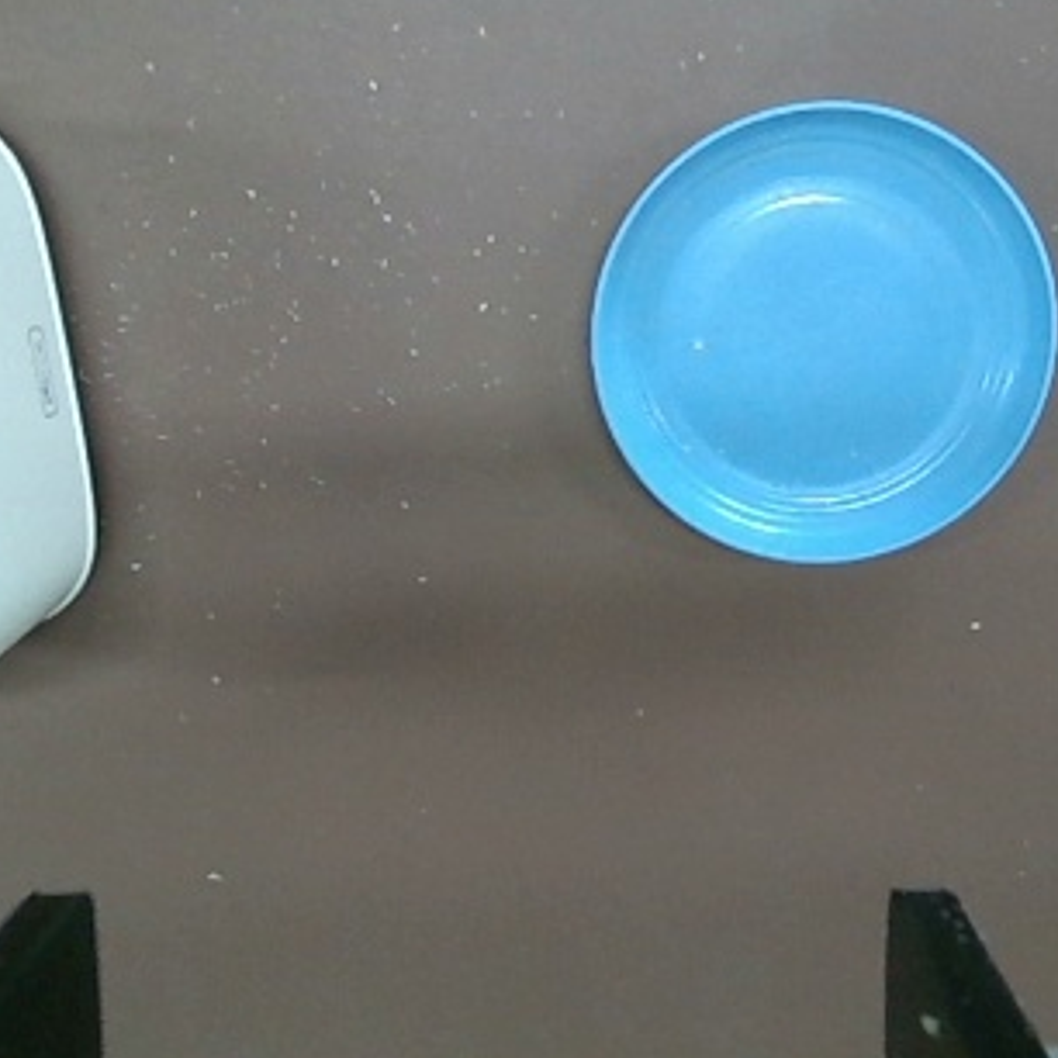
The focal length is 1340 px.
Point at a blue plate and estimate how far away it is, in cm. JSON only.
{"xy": [828, 326], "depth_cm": 58.4}
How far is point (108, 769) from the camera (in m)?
0.63
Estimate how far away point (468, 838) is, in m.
0.64
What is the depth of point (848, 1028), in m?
0.66
